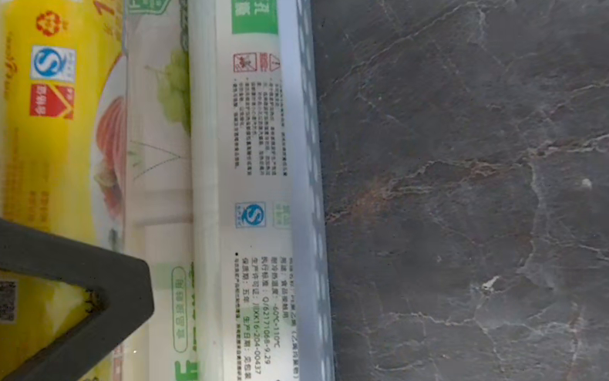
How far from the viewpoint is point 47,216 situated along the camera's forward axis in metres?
0.126

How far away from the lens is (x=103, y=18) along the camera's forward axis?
144mm

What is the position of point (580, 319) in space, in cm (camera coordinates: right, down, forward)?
(9.7, 4.5, 20.7)

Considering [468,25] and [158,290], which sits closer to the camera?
[158,290]

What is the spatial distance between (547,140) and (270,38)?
0.112 metres

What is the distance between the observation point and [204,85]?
20.8 cm

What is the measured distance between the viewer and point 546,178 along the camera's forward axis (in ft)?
0.722

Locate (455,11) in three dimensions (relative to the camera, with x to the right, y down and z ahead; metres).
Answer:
(0.059, -0.068, 0.241)

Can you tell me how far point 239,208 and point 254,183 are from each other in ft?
0.033

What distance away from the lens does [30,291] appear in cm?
11.8

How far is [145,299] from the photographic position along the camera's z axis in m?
0.138

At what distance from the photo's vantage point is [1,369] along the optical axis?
11.6 centimetres

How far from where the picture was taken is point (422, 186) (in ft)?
0.748

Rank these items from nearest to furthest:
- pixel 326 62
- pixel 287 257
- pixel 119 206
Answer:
1. pixel 119 206
2. pixel 287 257
3. pixel 326 62

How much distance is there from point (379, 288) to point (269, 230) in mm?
61

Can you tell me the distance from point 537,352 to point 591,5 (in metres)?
0.126

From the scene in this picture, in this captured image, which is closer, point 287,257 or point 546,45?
point 287,257

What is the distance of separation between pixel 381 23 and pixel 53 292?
182 mm

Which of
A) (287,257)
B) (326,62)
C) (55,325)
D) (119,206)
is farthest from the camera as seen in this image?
(326,62)

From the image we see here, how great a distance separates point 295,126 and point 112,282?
0.068 meters

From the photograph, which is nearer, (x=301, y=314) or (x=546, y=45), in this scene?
(x=301, y=314)

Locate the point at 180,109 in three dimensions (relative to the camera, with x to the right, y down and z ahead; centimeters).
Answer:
(-5.3, -3.1, 21.5)

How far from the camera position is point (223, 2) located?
8.11 inches
